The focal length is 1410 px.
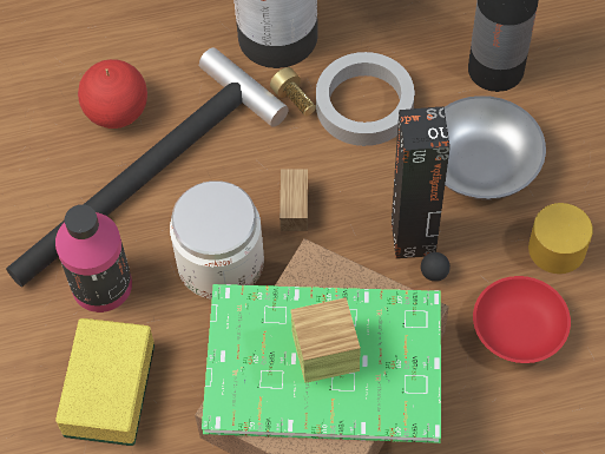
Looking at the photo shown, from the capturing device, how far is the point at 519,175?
4.750 feet

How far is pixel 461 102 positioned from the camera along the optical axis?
146.7 centimetres

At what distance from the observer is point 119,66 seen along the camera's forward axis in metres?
1.458

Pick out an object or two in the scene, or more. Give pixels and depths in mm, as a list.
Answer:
- book (334,406): 1261 mm
- jar (216,237): 1320 mm
- ball (435,267): 1378 mm
- bottle (93,260): 1306 mm

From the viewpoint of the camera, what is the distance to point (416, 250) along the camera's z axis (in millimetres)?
1401

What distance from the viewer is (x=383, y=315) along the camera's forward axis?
130.3 cm

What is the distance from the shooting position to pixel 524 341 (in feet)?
4.471

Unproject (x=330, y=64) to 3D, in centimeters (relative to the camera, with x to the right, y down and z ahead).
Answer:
(3.0, -17.3, 150.3)

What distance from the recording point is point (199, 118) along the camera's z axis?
147.1 centimetres

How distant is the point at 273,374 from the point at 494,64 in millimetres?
422

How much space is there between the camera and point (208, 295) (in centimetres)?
138.3

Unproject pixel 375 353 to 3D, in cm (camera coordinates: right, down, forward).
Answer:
(6.6, 11.5, 128.5)
